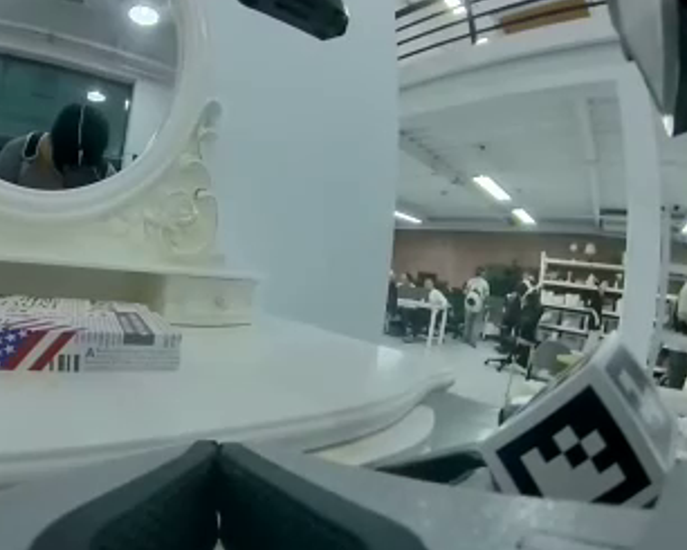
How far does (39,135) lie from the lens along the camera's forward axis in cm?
36.8

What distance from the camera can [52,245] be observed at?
1.220ft

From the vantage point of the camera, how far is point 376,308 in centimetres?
113.8

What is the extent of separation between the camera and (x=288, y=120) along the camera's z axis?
763 millimetres

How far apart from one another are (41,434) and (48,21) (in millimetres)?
666

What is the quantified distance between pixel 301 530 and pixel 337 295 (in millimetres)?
890

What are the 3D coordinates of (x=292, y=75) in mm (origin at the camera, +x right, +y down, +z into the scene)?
(-96, -489, 766)

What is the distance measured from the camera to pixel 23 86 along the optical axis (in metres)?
0.338

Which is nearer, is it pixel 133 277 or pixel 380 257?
pixel 133 277

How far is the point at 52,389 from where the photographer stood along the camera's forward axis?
171mm

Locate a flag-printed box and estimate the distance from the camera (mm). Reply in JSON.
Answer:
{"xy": [37, 335], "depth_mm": 188}

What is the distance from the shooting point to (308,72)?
0.813m

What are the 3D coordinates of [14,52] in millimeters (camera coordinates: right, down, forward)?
(-491, -385, 315)

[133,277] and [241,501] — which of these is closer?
[241,501]

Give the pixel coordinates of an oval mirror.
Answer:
(52, 50)

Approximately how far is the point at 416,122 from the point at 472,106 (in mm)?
689

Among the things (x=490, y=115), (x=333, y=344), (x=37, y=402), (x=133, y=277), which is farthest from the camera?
(x=490, y=115)

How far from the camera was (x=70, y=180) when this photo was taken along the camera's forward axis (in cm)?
40.7

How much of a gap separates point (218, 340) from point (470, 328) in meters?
5.811
